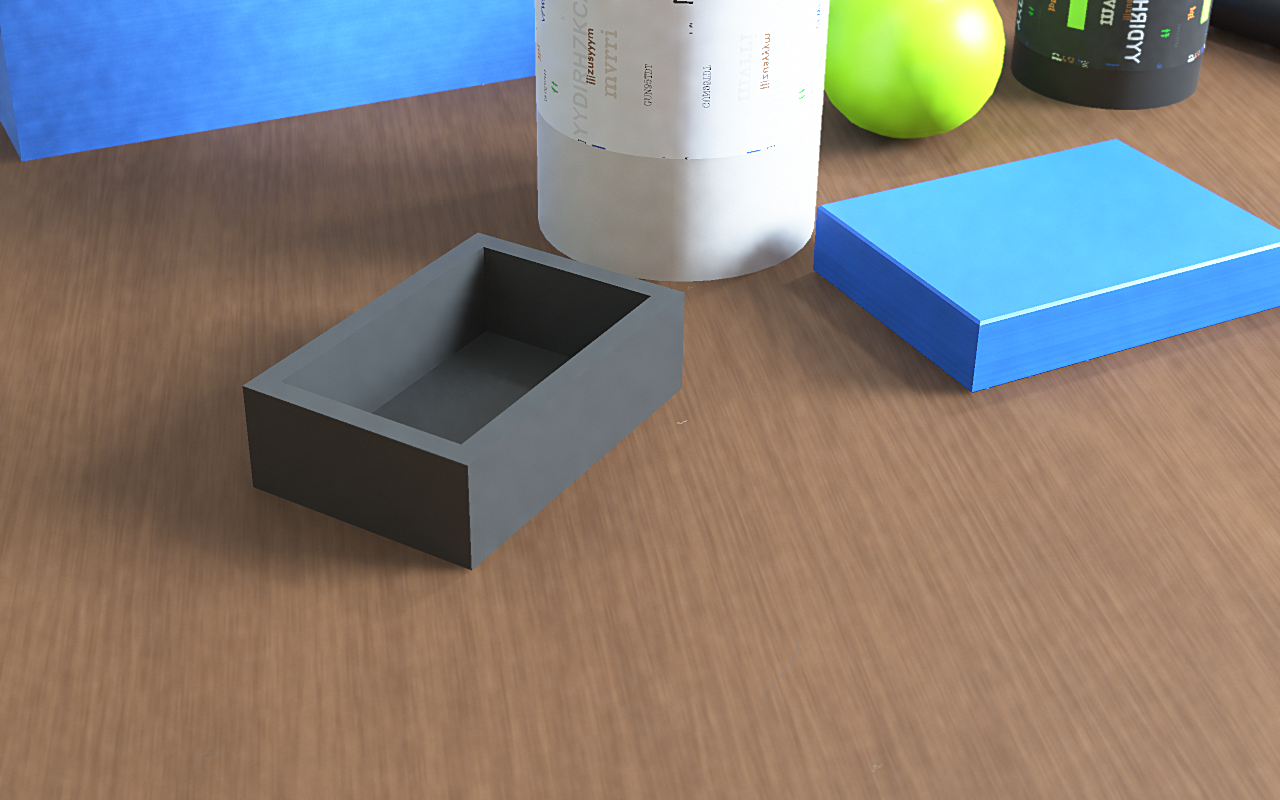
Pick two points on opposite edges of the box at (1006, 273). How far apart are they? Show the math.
Actual span ≈ 12.1 cm
Edge pixels: (861, 306), (1257, 218)
Span in pixels = √((1257 - 861)² + (306 - 218)²) = 406 px
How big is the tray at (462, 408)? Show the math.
Actual span ≈ 11.0 cm
Edge pixels: (309, 508), (654, 284)
Span in pixels = √((654 - 309)² + (508 - 284)²) = 411 px
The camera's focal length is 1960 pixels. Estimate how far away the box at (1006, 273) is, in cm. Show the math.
Depth = focal length · actual span / span in pixels = 1960 · 12.1 / 406 = 58.4 cm
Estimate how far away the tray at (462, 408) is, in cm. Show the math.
Depth = focal length · actual span / span in pixels = 1960 · 11.0 / 411 = 52.5 cm
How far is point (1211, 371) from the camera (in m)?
0.548
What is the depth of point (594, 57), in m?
0.562
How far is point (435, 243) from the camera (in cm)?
61.0
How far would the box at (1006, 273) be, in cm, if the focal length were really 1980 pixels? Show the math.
Depth = focal length · actual span / span in pixels = 1980 · 12.1 / 406 = 59.0 cm
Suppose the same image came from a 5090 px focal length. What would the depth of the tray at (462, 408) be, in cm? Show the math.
Depth = focal length · actual span / span in pixels = 5090 · 11.0 / 411 = 136.2 cm
